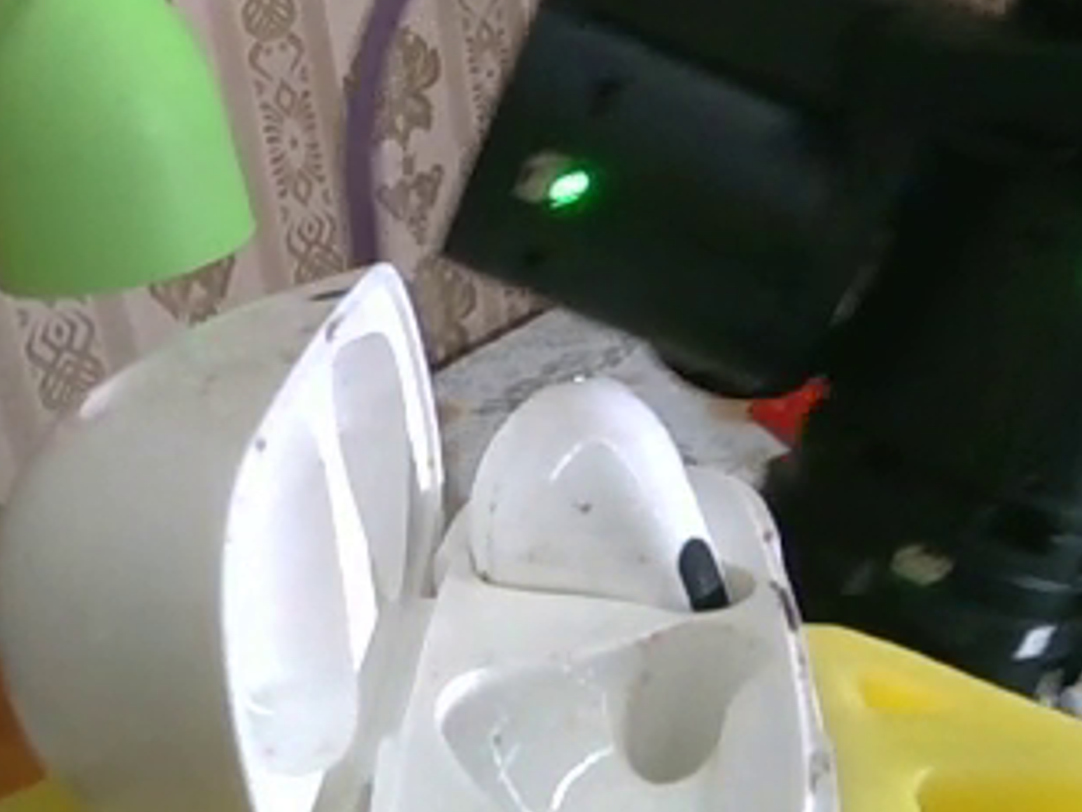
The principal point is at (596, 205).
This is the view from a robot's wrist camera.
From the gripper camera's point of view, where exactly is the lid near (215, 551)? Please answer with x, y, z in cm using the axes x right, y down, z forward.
-1.5, 1.4, 5.3

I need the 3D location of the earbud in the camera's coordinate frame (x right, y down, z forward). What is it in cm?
-0.1, 1.7, 7.6

